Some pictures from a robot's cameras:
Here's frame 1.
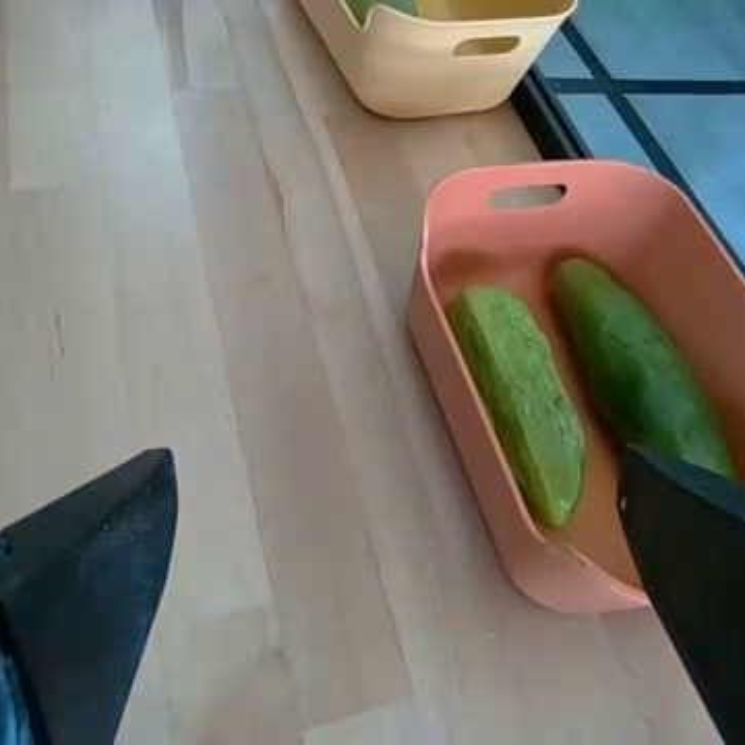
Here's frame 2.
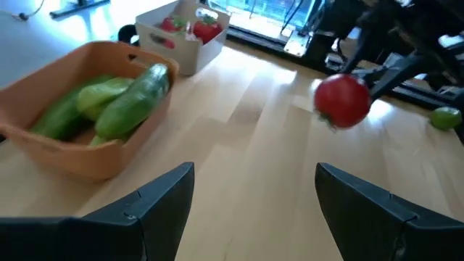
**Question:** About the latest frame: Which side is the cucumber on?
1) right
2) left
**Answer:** 2

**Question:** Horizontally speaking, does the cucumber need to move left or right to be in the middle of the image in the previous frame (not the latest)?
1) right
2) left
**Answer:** 2

